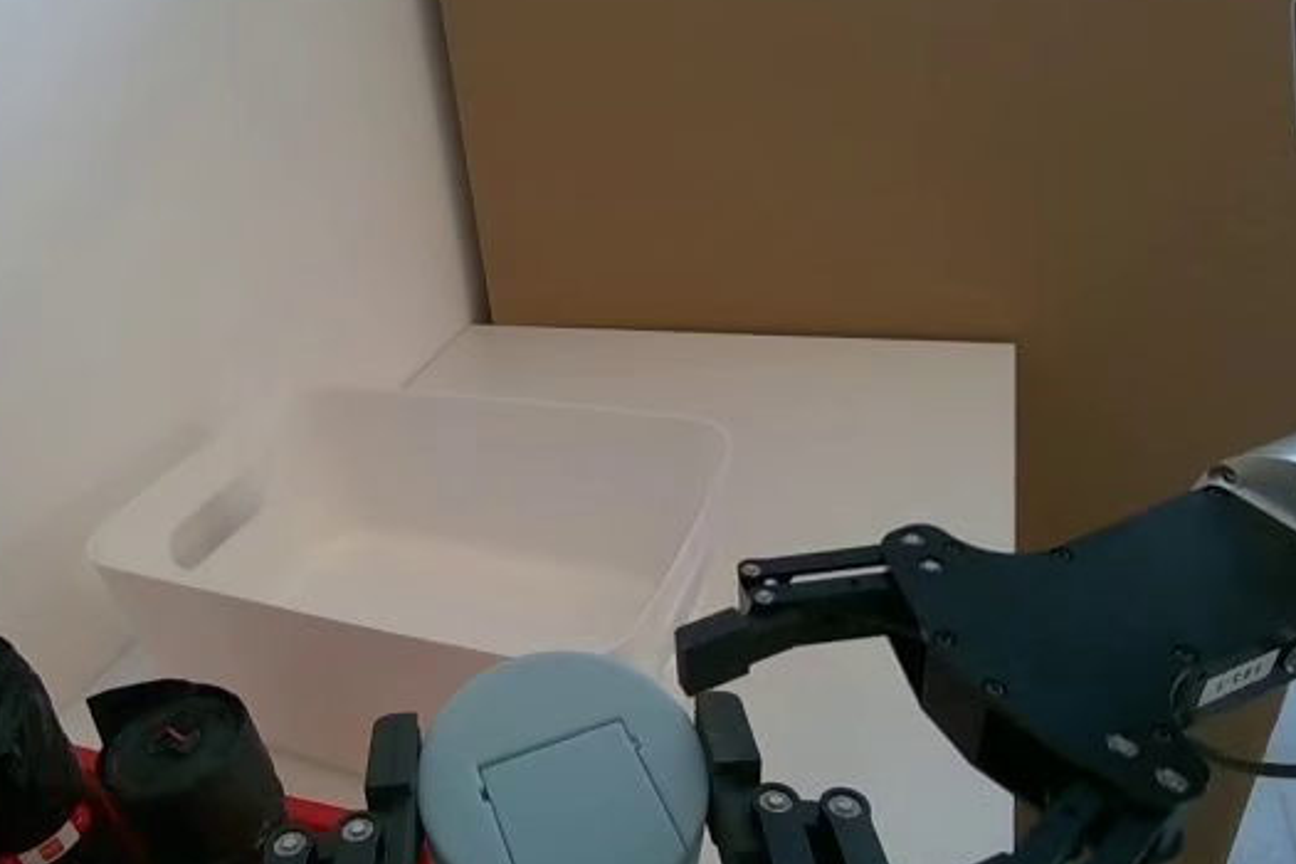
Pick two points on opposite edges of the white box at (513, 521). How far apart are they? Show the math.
Real size ~ 31.1 cm
Edges: (146, 643), (727, 451)
Size in the image = sqrt((727 - 146)**2 + (643 - 451)**2) = 612 px
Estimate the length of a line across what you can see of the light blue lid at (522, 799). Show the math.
Real size ~ 4.8 cm
Edges: (420, 807), (703, 787)
Size in the image = sqrt((703 - 420)**2 + (807 - 787)**2) = 284 px
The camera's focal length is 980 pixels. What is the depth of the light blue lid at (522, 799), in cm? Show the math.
Depth = focal length * real size / size in the image = 980 * 4.8 / 284 = 16.6 cm
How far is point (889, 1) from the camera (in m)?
0.70
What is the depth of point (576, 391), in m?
0.81
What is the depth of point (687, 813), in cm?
16.2
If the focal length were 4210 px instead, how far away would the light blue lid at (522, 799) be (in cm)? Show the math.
Depth = focal length * real size / size in the image = 4210 * 4.8 / 284 = 71.2 cm
